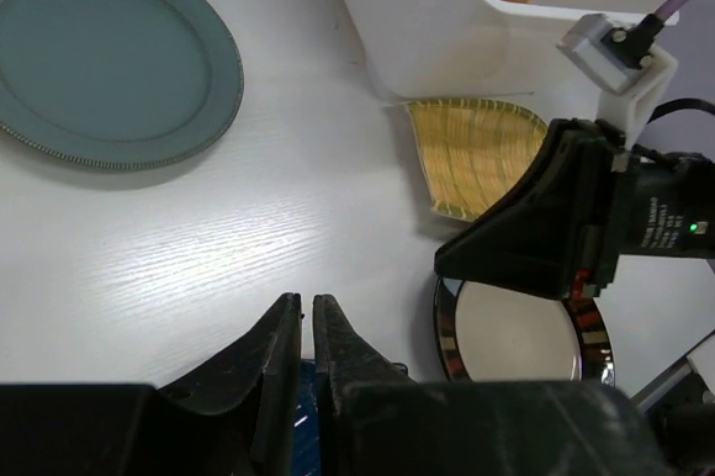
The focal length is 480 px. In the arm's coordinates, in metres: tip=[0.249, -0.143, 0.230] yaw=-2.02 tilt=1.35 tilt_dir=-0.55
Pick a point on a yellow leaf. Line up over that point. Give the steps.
Yellow leaf: at (475, 152)
Going straight down, the gripper lands at: (188, 397)
Error right in the image ≈ 0.284 m
Error up in the image ≈ 0.277 m
Image right, in the arm's axes = (cos(yaw), sin(yaw)) = (cos(-2.02), sin(-2.02)) = (-0.434, -0.901)
Image up, in the arm's axes = (-sin(yaw), cos(yaw)) = (0.901, -0.434)
Move = error right * image right + error up * image up = 0.284 * (-0.434, -0.901) + 0.277 * (0.901, -0.434) = (0.126, -0.376) m
Goal = tip + move = (0.249, -0.143) + (0.126, -0.376) = (0.375, -0.519) m
Length of the move = sqrt(0.126^2 + (-0.376)^2) = 0.397 m
Lined up before the move (within 0.02 m)? 0.397 >= 0.02, so no
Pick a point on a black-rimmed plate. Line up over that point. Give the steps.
Black-rimmed plate: at (518, 329)
Going straight down, the gripper lands at: (188, 397)
Error right in the image ≈ 0.308 m
Error up in the image ≈ 0.076 m
Image right, in the arm's axes = (cos(yaw), sin(yaw)) = (cos(-2.02), sin(-2.02)) = (-0.434, -0.901)
Image up, in the arm's axes = (-sin(yaw), cos(yaw)) = (0.901, -0.434)
Move = error right * image right + error up * image up = 0.308 * (-0.434, -0.901) + 0.076 * (0.901, -0.434) = (-0.065, -0.310) m
Goal = tip + move = (0.249, -0.143) + (-0.065, -0.310) = (0.184, -0.453) m
Length of the move = sqrt((-0.065)^2 + (-0.310)^2) = 0.317 m
Lined up before the move (within 0.02 m)? 0.317 >= 0.02, so no
